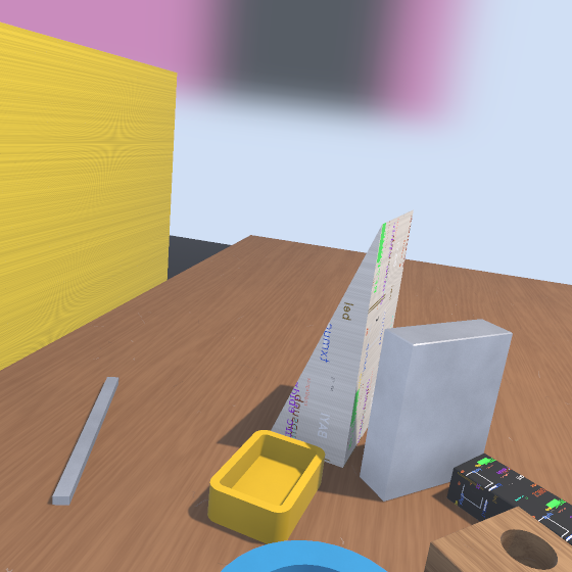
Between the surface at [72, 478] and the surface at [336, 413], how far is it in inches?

7.4 inches.

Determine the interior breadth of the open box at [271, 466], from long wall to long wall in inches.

1.7 inches.

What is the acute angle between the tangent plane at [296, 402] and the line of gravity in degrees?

0 deg.

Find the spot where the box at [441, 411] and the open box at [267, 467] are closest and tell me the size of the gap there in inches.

1.2 inches.

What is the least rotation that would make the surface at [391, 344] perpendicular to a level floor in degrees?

0 deg.

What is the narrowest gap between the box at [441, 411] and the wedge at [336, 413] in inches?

0.6 inches.

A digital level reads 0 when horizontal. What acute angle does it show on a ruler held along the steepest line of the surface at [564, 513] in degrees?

0 deg.

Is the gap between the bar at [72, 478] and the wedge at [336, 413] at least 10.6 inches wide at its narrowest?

No.

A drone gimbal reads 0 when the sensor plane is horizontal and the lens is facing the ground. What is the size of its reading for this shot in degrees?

74 deg.

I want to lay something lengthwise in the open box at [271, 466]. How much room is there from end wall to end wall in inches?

2.7 inches.

